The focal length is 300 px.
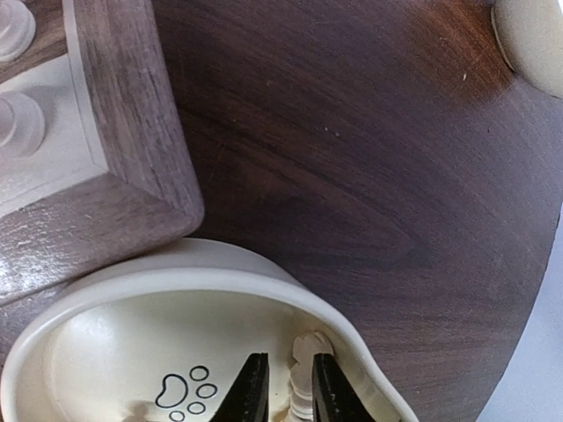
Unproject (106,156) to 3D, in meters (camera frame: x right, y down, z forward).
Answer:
(-0.043, -0.013, 0.062)

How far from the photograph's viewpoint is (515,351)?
24.5 cm

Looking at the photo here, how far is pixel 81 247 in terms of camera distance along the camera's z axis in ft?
0.206

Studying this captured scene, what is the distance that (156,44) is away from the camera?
6.3cm

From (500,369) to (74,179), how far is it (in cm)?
38.5

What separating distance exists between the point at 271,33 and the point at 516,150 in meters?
0.201

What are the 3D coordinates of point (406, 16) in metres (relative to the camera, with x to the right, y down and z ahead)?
(0.062, -0.098, 0.122)

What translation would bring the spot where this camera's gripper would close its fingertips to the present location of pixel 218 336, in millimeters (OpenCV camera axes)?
(-25, -11, 2)

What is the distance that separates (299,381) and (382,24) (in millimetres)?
158

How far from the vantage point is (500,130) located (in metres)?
0.166

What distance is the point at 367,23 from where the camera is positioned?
0.372ft

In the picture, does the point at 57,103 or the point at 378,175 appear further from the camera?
the point at 378,175

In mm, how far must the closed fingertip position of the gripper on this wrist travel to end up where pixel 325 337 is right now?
16

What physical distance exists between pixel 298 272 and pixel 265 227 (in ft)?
0.077

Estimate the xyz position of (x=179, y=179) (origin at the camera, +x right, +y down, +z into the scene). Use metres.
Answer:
(-0.026, -0.007, 0.071)

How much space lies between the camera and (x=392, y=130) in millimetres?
125

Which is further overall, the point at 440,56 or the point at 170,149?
the point at 440,56

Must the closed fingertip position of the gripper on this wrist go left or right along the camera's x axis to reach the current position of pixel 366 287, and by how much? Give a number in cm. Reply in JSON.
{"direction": "right", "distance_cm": 3.5}

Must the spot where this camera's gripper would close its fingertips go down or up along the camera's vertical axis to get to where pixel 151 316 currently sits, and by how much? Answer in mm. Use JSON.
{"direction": "up", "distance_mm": 21}

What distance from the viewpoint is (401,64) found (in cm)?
12.3

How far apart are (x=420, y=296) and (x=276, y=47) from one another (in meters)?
0.141

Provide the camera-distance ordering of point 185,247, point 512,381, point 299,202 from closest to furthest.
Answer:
point 185,247 < point 299,202 < point 512,381

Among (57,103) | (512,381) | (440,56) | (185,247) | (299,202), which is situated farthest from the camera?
(512,381)

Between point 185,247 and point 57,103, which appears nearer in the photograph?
point 57,103

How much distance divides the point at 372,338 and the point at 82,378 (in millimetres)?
131

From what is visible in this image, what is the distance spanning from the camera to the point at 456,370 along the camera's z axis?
0.186m

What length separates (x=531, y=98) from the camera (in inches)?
7.39
